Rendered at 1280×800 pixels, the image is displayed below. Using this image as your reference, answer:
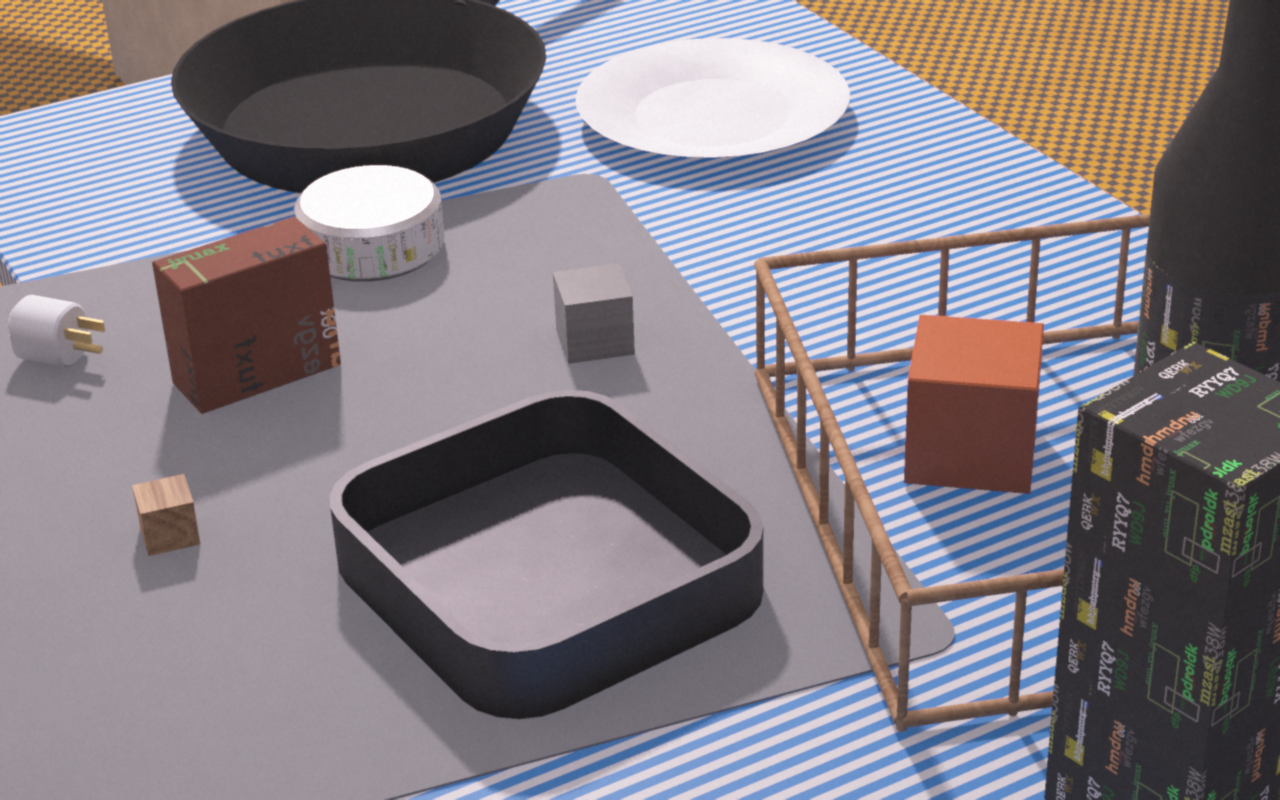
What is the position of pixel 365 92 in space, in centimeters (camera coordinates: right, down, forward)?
(-18.3, -20.5, 151.1)

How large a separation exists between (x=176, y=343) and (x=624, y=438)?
25.0 cm

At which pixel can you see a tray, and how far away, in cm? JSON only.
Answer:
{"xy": [547, 551], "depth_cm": 107.5}

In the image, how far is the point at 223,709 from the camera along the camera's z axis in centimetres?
99.1

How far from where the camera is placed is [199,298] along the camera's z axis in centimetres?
115.7

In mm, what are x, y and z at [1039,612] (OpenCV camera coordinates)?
(182, 97, 1032)

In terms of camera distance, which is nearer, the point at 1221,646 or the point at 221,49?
the point at 1221,646

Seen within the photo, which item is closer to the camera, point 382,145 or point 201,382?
point 201,382

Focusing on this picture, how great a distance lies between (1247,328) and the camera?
3.202 ft

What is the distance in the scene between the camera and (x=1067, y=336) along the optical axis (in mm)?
1217

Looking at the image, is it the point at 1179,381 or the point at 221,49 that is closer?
the point at 1179,381

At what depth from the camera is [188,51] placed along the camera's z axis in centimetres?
147.6

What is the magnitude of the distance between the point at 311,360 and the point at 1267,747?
0.56 meters

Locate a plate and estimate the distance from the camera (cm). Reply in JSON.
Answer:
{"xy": [712, 97], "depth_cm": 148.7}

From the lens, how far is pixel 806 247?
132.3 centimetres

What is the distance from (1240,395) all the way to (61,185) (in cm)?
84.2

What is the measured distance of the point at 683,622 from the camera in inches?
39.57

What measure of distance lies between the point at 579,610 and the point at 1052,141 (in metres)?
1.94

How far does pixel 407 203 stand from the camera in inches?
51.47
